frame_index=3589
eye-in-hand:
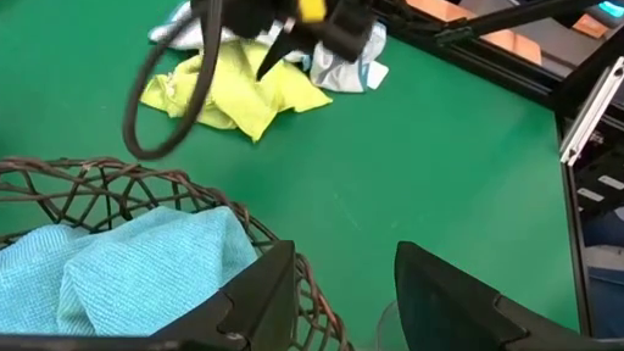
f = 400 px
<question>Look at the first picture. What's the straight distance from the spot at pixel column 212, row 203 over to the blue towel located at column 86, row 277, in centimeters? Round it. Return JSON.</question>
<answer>{"value_cm": 9}</answer>
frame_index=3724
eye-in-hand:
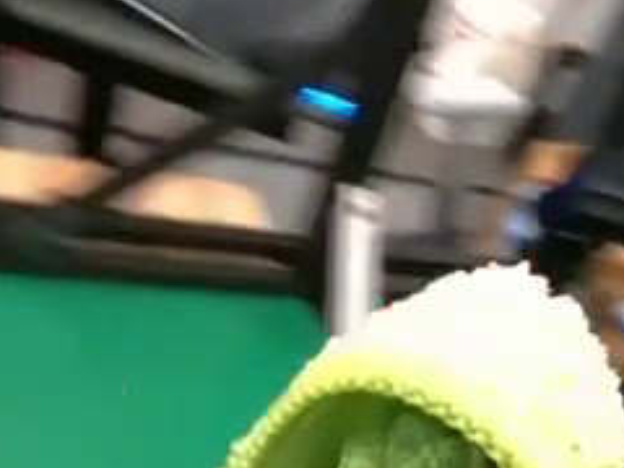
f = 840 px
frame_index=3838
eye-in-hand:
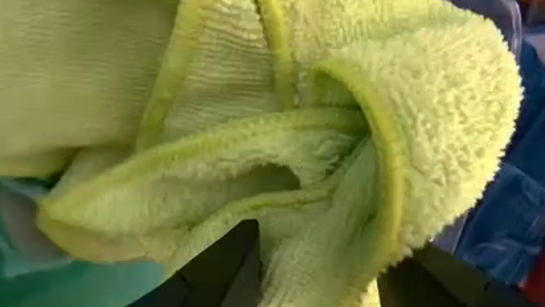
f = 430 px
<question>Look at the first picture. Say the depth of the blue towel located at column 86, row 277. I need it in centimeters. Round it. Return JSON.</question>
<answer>{"value_cm": 19}</answer>
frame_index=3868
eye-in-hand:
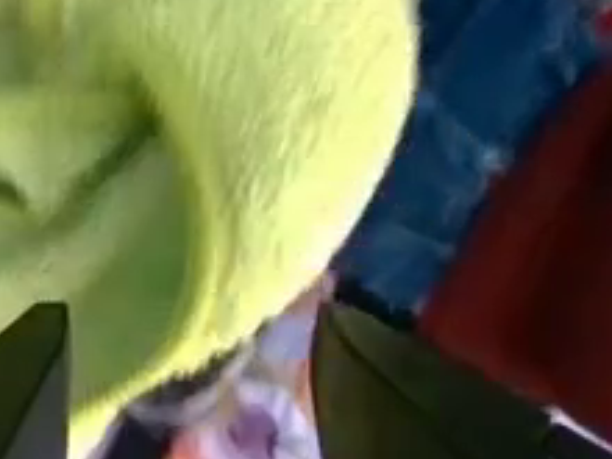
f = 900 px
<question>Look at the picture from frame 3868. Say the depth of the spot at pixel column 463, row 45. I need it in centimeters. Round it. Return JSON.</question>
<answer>{"value_cm": 71}</answer>
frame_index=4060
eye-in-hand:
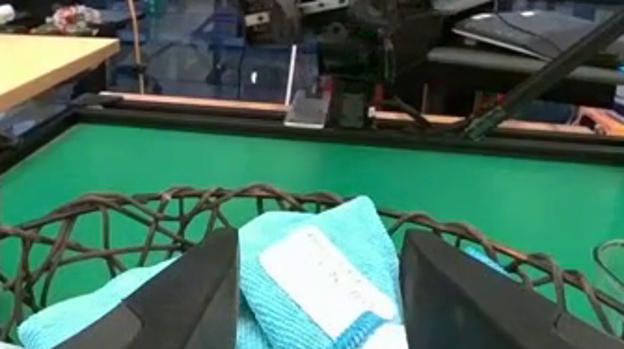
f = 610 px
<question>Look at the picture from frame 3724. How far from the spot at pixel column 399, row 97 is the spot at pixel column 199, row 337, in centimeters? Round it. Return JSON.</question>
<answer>{"value_cm": 22}</answer>
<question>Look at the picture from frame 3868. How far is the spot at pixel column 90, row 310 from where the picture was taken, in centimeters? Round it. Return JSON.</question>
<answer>{"value_cm": 14}</answer>
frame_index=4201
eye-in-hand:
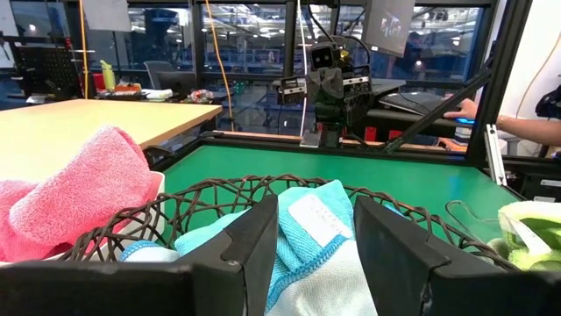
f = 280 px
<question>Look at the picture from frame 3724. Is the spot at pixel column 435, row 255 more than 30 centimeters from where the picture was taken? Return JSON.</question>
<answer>{"value": true}</answer>
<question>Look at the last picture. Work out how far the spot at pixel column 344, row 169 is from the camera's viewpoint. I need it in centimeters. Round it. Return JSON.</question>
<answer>{"value_cm": 65}</answer>
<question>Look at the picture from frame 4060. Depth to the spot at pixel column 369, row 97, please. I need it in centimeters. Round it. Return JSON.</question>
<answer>{"value_cm": 76}</answer>
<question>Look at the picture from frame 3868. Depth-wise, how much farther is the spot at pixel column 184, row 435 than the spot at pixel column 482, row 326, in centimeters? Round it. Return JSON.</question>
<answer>{"value_cm": 162}</answer>
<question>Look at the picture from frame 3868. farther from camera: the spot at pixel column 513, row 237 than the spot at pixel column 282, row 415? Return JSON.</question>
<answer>{"value": false}</answer>
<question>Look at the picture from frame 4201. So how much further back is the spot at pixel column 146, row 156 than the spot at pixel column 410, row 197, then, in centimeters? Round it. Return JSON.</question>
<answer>{"value_cm": 13}</answer>
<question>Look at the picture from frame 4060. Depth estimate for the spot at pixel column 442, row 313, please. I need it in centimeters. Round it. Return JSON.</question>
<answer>{"value_cm": 9}</answer>
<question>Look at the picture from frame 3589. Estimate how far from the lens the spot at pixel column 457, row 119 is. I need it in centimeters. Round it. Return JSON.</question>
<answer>{"value_cm": 54}</answer>
